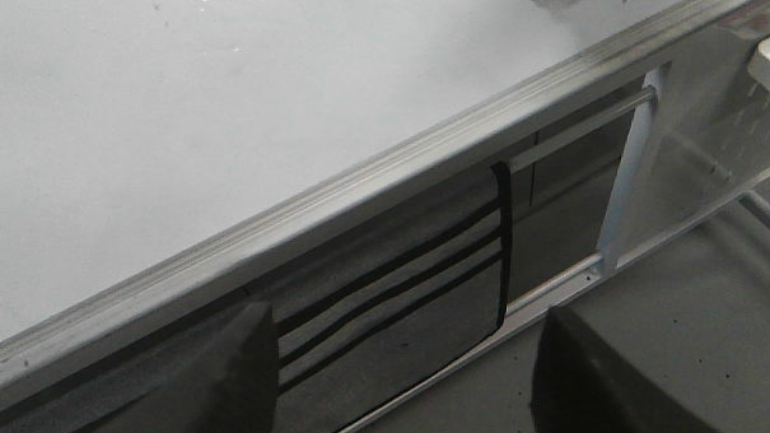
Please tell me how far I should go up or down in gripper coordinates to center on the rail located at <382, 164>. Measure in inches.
Shift 1.5 in down.
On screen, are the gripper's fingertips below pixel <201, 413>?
No.
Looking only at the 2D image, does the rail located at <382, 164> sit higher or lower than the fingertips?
In the 2D image, the rail located at <382, 164> appears higher than the fingertips.
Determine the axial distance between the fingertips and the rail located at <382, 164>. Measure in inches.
About 8.1 in, forward only.
